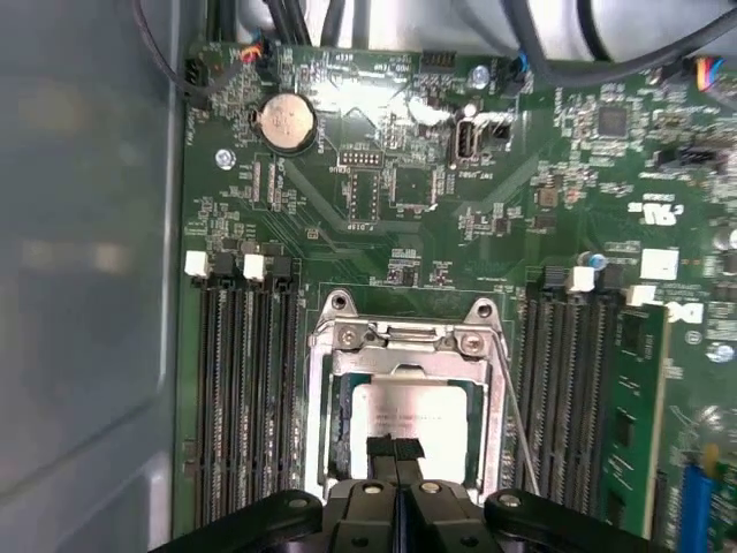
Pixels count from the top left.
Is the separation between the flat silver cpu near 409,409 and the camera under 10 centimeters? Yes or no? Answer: no
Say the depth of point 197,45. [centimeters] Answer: around 17.4 centimeters
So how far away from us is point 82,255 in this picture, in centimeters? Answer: around 12.3 centimeters
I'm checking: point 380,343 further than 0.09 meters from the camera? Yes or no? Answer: yes
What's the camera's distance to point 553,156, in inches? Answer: around 6.9 inches
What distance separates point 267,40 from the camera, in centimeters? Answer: around 15.9 centimeters
